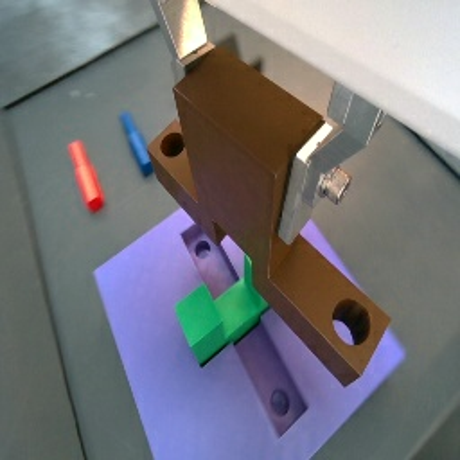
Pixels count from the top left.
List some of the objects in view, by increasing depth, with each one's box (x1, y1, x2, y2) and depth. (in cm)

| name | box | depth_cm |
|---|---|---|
| green plastic block | [176, 257, 268, 365] | 22.8 |
| purple square board | [95, 210, 404, 460] | 25.4 |
| red peg | [68, 140, 104, 212] | 39.3 |

